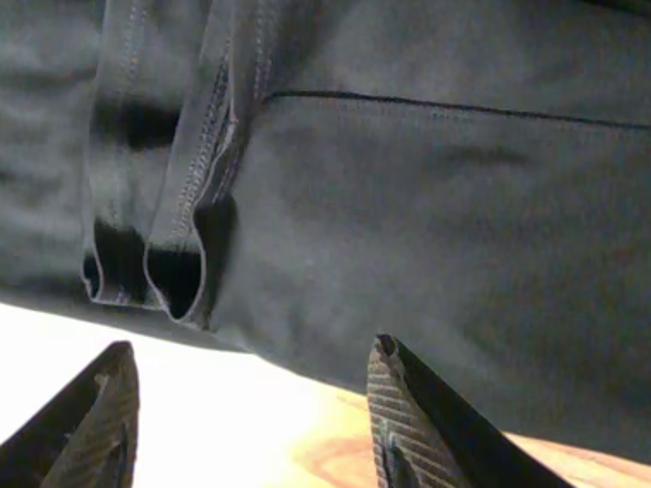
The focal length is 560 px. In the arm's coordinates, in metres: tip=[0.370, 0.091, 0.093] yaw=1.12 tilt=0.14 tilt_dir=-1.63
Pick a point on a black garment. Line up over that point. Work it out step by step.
Black garment: at (389, 128)
Spot straight below the gripper: (290, 138)
Offset right in the image ≈ 0.032 m
Offset up in the image ≈ 0.005 m
Image right, in the arm's axes = (cos(yaw), sin(yaw)) = (cos(1.12), sin(1.12)) = (0.436, 0.900)
Image up, in the arm's axes = (-sin(yaw), cos(yaw)) = (-0.900, 0.436)
Move = offset right × image right + offset up × image up = 0.032 × (0.436, 0.900) + 0.005 × (-0.900, 0.436) = (0.009, 0.031) m
Goal = tip + move = (0.370, 0.091) + (0.009, 0.031) = (0.379, 0.122) m
Length of the move = √(0.009² + 0.031²) = 0.032 m
Lined up before moving (within 0.02 m)? 0.032 ≥ 0.02, so no
